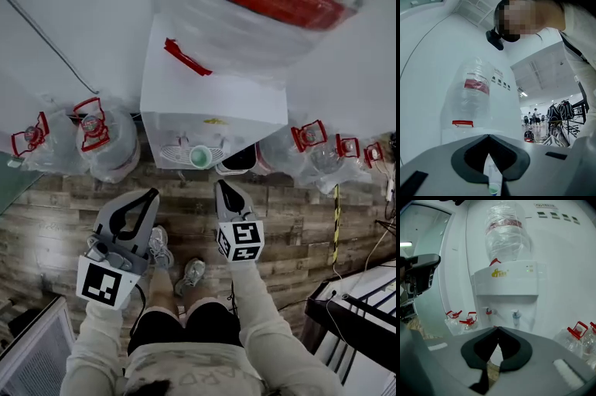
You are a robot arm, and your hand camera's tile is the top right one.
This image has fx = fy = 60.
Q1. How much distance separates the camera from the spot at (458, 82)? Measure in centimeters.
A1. 33.8 cm.

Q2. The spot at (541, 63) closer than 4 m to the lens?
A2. Yes.

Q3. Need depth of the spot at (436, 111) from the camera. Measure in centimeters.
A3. 31.5 cm.

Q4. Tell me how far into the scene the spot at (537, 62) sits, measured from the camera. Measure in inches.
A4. 108.7 in.

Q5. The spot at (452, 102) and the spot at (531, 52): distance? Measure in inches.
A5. 81.2 in.

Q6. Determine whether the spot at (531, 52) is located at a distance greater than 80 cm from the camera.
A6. Yes.

